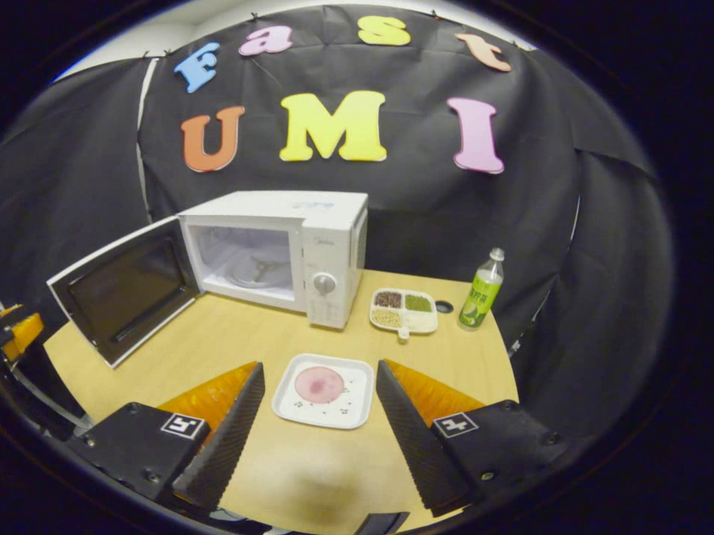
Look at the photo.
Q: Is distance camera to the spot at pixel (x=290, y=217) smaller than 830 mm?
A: yes
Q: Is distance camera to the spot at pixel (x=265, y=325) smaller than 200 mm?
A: no
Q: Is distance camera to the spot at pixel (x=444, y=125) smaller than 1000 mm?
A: yes
